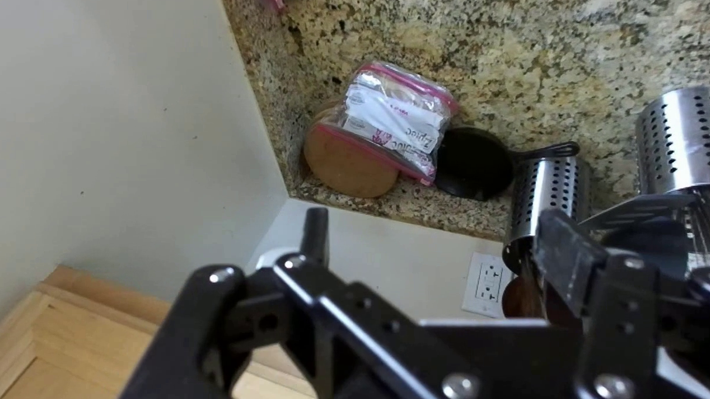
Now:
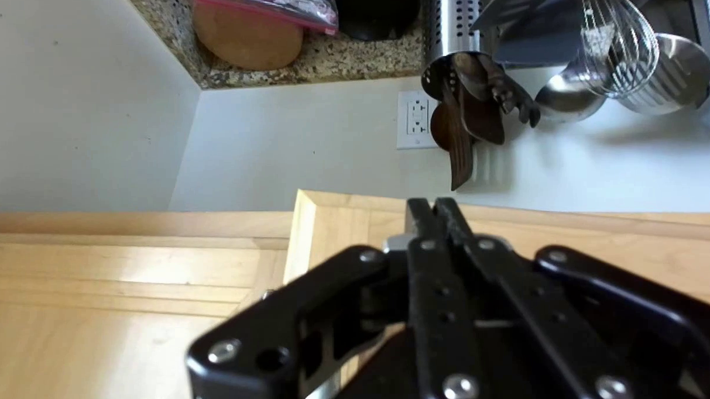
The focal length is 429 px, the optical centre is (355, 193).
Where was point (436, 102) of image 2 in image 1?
[511, 274]
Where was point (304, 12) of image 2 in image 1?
[406, 160]
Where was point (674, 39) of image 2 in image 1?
out of view
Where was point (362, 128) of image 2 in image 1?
[430, 276]
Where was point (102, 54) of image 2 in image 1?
[224, 152]
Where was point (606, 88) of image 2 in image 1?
hidden
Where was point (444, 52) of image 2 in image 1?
[532, 232]
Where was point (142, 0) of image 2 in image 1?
[271, 116]
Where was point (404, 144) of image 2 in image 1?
[470, 307]
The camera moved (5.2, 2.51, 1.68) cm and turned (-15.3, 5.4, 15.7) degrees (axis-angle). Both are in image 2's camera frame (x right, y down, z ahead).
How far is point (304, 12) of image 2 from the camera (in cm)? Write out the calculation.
Same point in image 1: (406, 160)
Lens distortion: small
With the camera's turn undone = (406, 160) rotated by (15.3, -5.4, -15.7) degrees = (340, 33)
Disparity in x = 340 - 304 = 36 px
Pixels from centre = 340 - 355 = -15 px
Depth = (focal length * move right - pixels from centre * move ahead) / disparity = (429 * 5.2 - (-15) * 1.68) / 36 = (2230.8 - (-25.2)) / 36 = 2256 / 36 = 62.7 cm
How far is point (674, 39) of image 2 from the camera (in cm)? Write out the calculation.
Same point in image 1: out of view, so can't triangulate
Depth: about 45.5 cm
